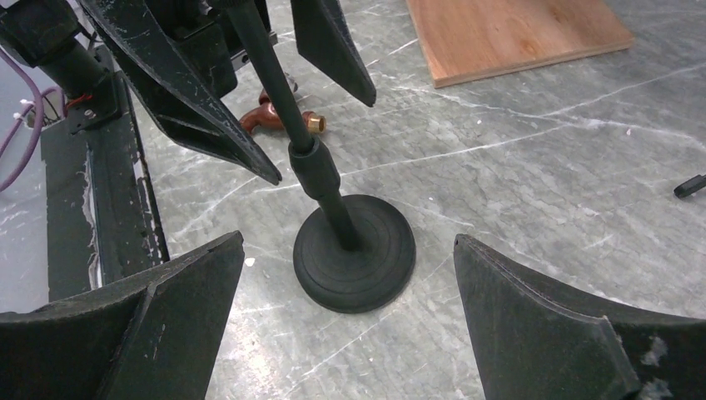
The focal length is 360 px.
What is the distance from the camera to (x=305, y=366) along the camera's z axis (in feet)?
0.936

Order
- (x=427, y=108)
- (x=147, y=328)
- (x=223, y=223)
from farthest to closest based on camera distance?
1. (x=427, y=108)
2. (x=223, y=223)
3. (x=147, y=328)

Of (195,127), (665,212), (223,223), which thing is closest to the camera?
(195,127)

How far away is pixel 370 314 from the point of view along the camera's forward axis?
0.978 ft

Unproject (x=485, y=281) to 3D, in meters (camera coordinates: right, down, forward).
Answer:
(0.039, 0.025, 0.111)

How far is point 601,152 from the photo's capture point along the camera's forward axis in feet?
1.113

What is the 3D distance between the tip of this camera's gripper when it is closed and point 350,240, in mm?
149

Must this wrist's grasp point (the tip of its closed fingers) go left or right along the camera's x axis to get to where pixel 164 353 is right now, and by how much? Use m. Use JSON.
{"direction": "left", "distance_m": 0.044}

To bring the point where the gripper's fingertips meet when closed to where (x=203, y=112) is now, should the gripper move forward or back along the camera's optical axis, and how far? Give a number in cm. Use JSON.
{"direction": "forward", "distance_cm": 3.4}

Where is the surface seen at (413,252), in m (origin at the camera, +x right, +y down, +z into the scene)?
(0.046, 0.046, 0.309)

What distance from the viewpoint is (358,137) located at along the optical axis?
1.321ft

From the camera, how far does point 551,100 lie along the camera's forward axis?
38.3 cm

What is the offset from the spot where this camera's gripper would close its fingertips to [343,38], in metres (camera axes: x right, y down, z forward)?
(-0.004, -0.118, 0.075)

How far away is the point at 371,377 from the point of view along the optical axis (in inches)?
10.74

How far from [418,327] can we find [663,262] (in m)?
0.198

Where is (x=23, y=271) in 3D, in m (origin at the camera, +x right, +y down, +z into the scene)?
(-0.359, 0.078, 0.382)

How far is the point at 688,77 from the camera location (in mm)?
367

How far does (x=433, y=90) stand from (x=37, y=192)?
1.640 feet

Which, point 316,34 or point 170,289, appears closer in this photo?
point 170,289

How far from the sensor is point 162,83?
17.1 centimetres

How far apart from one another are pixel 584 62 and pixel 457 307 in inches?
12.55

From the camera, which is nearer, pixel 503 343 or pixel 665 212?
pixel 503 343

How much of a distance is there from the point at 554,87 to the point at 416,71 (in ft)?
0.509

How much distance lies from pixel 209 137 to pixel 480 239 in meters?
0.231

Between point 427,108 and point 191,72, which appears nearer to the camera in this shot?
point 191,72

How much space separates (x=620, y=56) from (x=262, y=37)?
0.426m

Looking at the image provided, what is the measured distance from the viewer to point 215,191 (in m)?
0.398
